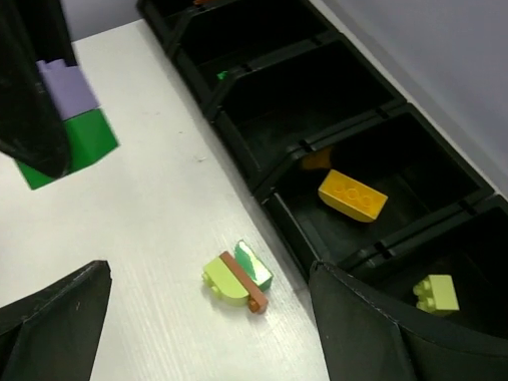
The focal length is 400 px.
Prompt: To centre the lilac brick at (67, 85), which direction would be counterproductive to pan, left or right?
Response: right

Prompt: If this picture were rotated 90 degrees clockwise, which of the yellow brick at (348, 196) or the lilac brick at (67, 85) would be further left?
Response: the yellow brick

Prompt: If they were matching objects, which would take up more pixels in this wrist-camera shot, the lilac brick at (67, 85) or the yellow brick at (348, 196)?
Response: the lilac brick

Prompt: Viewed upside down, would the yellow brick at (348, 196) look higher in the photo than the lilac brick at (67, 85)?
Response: yes

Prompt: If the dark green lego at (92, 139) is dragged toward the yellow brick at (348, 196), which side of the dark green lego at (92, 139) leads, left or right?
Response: right

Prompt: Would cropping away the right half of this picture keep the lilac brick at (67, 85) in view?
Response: yes

